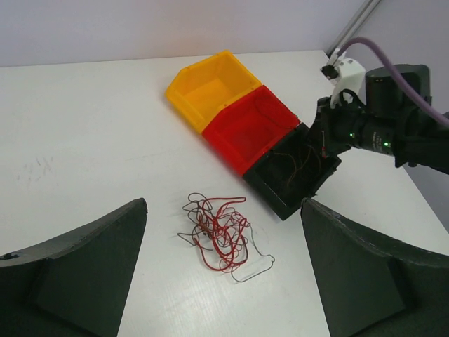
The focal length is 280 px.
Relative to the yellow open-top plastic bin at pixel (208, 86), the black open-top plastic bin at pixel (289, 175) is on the right in the image.
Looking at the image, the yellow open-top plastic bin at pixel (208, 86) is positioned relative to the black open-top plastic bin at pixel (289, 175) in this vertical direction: up.
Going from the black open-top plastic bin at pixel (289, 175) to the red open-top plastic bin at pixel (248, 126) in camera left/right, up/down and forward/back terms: 9 cm left, 11 cm up and 3 cm forward.
